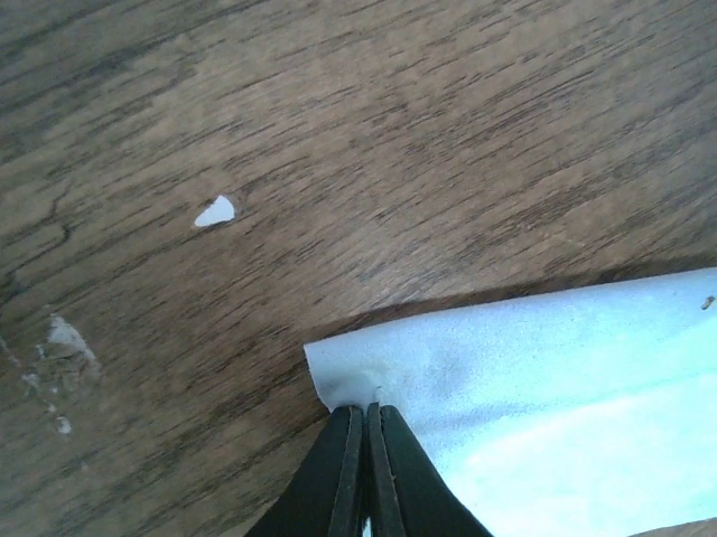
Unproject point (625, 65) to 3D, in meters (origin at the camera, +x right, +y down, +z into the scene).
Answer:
(0.062, -0.049, 0.102)

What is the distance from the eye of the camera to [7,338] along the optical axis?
82 millimetres

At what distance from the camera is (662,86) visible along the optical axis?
0.105 meters

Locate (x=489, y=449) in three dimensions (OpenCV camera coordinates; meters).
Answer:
(0.029, 0.041, 0.102)

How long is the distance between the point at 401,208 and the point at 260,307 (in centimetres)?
3.6

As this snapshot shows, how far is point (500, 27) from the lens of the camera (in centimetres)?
9.5

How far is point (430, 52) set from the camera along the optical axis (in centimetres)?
9.3

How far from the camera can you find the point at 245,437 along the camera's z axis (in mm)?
93

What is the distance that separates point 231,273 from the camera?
0.089m

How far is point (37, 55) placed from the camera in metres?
0.078

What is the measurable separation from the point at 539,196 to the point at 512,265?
0.68 inches

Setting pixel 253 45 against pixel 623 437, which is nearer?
pixel 253 45

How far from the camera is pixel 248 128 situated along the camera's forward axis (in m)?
0.087

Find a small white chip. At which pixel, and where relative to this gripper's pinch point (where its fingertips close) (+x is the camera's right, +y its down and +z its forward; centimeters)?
(215,210), offset (-3.0, -4.7, -0.8)

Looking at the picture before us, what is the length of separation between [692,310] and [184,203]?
120 millimetres

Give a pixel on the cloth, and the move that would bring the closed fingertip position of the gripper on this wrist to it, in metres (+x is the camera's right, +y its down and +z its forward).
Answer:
[538,380], offset (0.040, -0.010, 0.006)
